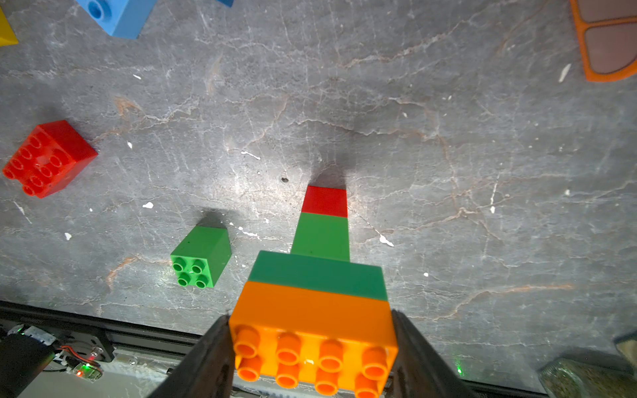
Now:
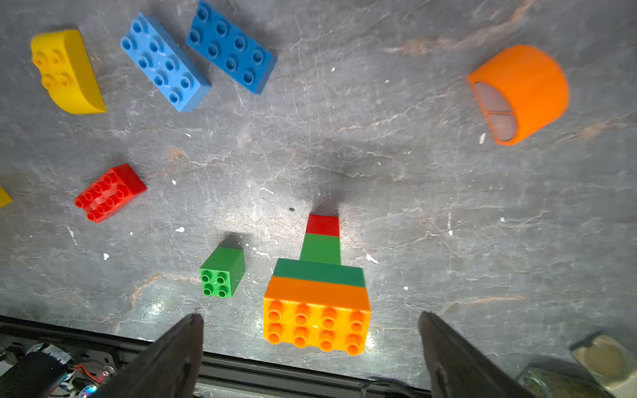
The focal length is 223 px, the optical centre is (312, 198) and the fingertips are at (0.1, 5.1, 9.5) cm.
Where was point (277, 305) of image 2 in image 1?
[250, 333]
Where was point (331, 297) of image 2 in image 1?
[335, 318]
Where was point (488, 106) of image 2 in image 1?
[587, 16]
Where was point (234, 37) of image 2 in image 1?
out of view
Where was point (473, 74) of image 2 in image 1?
out of view
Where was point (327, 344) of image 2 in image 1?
[327, 388]
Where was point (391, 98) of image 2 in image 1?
[431, 7]
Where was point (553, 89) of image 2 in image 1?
out of view
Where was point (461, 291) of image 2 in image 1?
[494, 278]
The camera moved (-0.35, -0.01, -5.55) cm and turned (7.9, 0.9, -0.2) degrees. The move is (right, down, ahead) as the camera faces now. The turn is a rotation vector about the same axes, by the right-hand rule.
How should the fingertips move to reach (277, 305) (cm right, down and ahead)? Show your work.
Match in image 1: (250, 333)
Lens distortion: small
Corrected for the turn = (250, 333) rotated by (-7.9, -0.9, 0.2) degrees = (239, 380)
Disparity in y = 380 - 305 = 75 px
Pixels from centre = 380 - 198 = 182 px
Depth = (focal length * move down - pixels from centre * move ahead) / disparity = (223 * (-0.01) - 182 * (-5.55)) / 75 = (-2.23 - (-1010.1)) / 75 = 1007.87 / 75 = 13.4 cm
Right of the camera ~ -2.1 cm
Down from the camera ~ 6.0 cm
From the fingertips = (right, down, depth) - fingertips = (-2.1, 6.0, 13.4) - (0.1, 5.1, 9.5) = (-2.2, 0.9, 3.9) cm
If I closed now, would that point be between the fingertips? no
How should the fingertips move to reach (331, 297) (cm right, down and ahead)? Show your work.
Match in image 1: (335, 318)
Lens distortion: small
Corrected for the turn = (335, 318) rotated by (-7.9, -0.9, 0.2) degrees = (333, 361)
Disparity in y = 361 - 297 = 64 px
Pixels from centre = 361 - 198 = 163 px
Depth = (focal length * move down - pixels from centre * move ahead) / disparity = (223 * (-0.01) - 163 * (-5.55)) / 64 = (-2.23 - (-904.65)) / 64 = 902.42 / 64 = 14.1 cm
Right of the camera ~ 1.2 cm
Down from the camera ~ 5.8 cm
From the fingertips = (right, down, depth) - fingertips = (1.2, 5.8, 14.1) - (0.1, 5.1, 9.5) = (1.1, 0.7, 4.6) cm
If I closed now, would that point be between the fingertips? no
